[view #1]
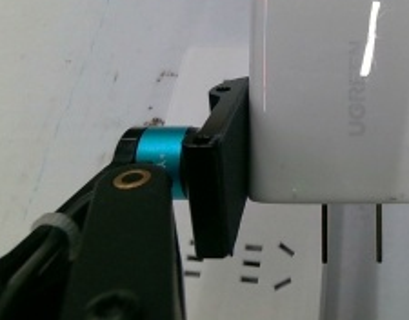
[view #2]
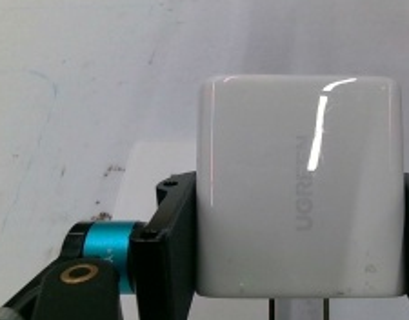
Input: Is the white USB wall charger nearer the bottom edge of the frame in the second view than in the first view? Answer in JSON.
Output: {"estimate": "yes"}
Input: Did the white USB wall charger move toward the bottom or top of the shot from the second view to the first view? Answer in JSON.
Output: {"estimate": "top"}
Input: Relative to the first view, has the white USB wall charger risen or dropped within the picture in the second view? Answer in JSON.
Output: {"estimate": "dropped"}
